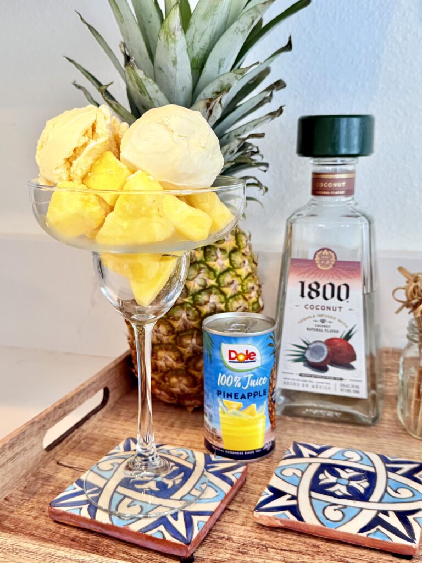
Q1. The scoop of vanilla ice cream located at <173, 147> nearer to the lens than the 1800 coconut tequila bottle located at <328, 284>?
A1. Yes

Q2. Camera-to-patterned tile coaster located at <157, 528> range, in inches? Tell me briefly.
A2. Estimated at 19.2 inches.

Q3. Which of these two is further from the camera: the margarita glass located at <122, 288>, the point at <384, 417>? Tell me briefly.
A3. The point at <384, 417>, I'd say.

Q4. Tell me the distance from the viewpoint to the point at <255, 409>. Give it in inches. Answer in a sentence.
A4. I'd estimate 22.4 inches.

